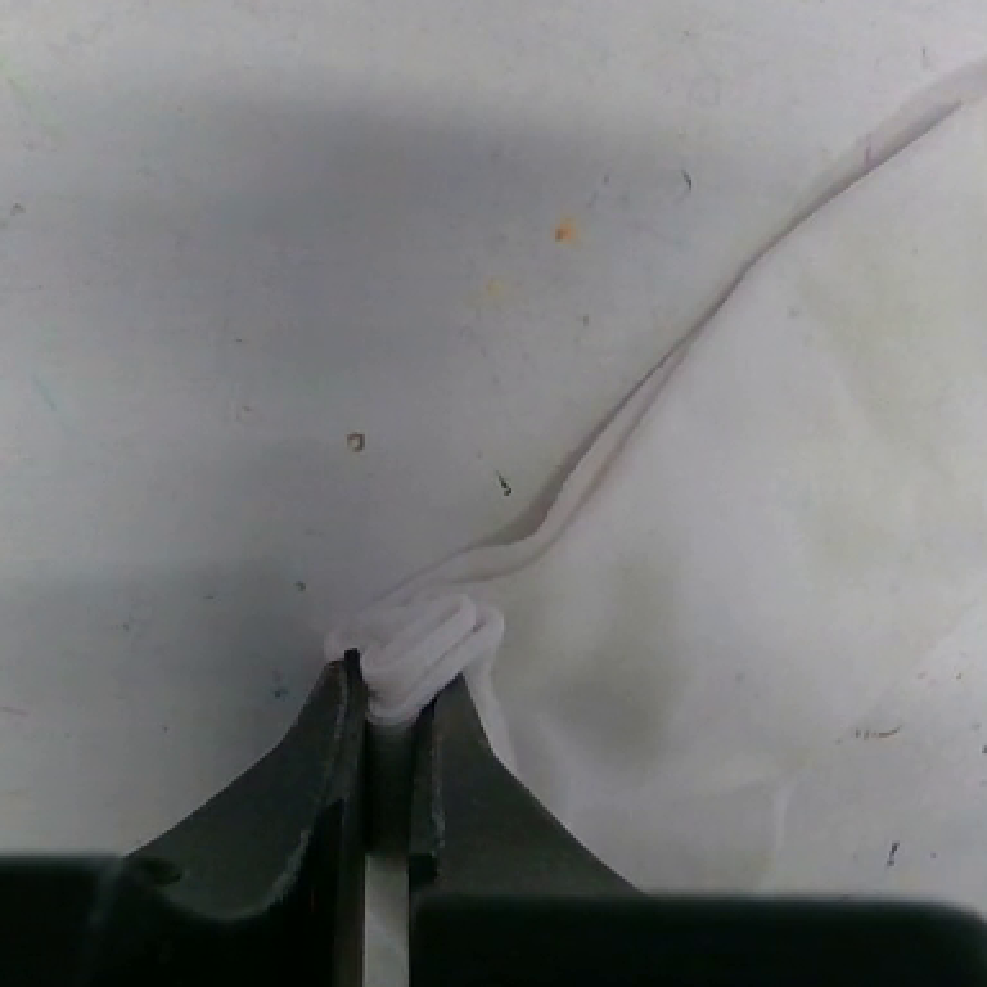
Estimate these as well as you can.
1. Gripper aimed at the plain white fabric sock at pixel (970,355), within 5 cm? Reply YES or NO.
NO
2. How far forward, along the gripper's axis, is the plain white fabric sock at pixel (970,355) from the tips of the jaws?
0.07 m
